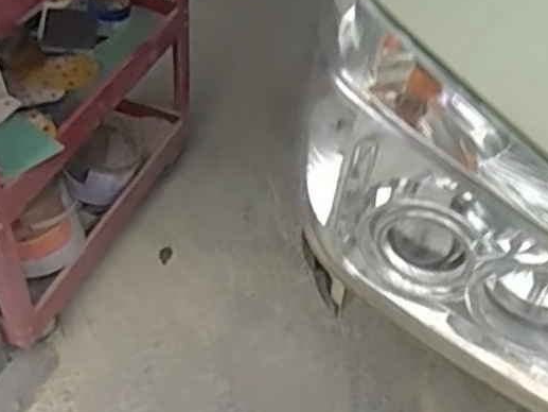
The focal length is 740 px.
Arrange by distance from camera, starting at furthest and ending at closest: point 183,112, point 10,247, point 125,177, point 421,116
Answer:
1. point 183,112
2. point 125,177
3. point 10,247
4. point 421,116

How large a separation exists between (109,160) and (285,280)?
0.456 metres

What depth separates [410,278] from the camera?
63.0cm

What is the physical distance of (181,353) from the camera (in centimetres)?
148.5

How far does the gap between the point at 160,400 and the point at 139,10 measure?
0.795m

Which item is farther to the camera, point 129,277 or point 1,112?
point 129,277

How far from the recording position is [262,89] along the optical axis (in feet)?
6.455

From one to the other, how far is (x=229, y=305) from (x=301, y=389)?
24.6 centimetres

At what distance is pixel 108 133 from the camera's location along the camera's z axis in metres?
1.649

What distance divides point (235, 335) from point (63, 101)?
0.579 meters

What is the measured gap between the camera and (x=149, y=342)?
1499 millimetres

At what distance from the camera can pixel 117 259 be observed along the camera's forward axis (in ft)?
5.329

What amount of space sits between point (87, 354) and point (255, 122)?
76.7 centimetres

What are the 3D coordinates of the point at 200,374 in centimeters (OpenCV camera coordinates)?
(-14.2, 32.7, 145.9)

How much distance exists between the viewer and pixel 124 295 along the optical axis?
1571 millimetres

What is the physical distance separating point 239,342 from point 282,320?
0.109 meters

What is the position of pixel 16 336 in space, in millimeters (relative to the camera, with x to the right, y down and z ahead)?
(-452, 228, 1318)

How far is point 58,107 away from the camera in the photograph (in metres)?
1.301

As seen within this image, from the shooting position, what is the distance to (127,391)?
1.432 metres

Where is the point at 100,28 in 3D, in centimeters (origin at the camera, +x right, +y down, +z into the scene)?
(-34.9, -35.7, 148.1)

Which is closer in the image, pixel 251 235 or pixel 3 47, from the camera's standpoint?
pixel 3 47

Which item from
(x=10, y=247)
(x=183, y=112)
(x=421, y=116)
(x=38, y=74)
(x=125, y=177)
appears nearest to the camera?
(x=421, y=116)

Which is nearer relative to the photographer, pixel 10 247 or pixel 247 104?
pixel 10 247
